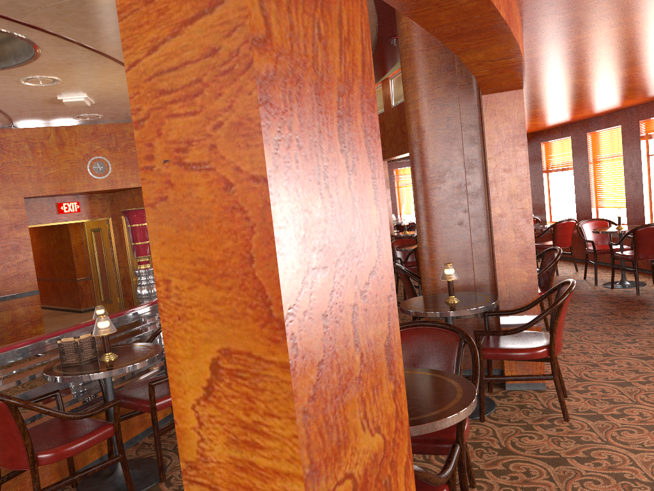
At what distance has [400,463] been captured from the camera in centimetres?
106

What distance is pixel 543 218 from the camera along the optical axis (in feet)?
33.4

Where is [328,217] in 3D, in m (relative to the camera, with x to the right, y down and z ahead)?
(0.00, -0.06, 0.89)

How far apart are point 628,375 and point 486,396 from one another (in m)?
1.05

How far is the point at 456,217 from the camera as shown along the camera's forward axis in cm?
429

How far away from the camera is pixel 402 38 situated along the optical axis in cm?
431

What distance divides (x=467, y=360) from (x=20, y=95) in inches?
251

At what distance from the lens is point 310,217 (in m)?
0.85

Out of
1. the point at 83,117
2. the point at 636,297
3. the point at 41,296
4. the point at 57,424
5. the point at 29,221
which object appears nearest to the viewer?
the point at 57,424

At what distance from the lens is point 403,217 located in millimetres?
10710

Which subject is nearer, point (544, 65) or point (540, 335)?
point (540, 335)

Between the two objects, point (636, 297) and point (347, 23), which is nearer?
point (347, 23)

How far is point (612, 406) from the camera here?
354 centimetres

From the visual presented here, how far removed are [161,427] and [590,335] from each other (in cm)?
375

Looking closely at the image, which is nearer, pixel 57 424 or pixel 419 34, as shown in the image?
pixel 57 424

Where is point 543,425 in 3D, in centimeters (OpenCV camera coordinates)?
(129, 102, 337)

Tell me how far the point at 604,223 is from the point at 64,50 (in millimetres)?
6913

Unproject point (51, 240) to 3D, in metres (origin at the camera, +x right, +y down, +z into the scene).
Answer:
(-6.29, -0.29, 12.92)

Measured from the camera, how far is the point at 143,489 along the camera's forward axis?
122 inches

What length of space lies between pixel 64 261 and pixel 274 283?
13156 millimetres

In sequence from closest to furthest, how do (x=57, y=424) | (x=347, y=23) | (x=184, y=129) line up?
(x=184, y=129)
(x=347, y=23)
(x=57, y=424)

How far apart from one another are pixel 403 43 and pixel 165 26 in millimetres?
3768

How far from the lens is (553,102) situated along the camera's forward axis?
6.19 meters
